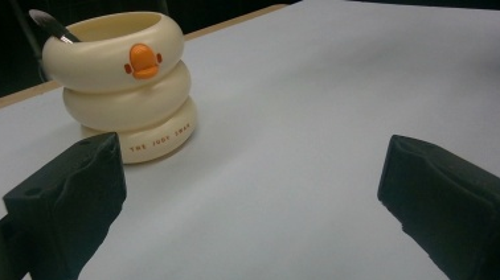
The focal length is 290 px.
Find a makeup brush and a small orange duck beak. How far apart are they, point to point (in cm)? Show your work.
Makeup brush: pixel (42, 19), depth ≈ 19.9 cm
Small orange duck beak: pixel (143, 68), depth ≈ 19.0 cm
Difference in the image plane ≈ 8.3 cm
Depth difference = 19.9 − 19.0 = 0.9 cm
Distance = √(difference in the image plane² + depth difference²) = √(8.3² + 0.9²) = 8.3 cm
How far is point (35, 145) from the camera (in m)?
0.28
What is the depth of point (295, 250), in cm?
16.6
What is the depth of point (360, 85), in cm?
32.1
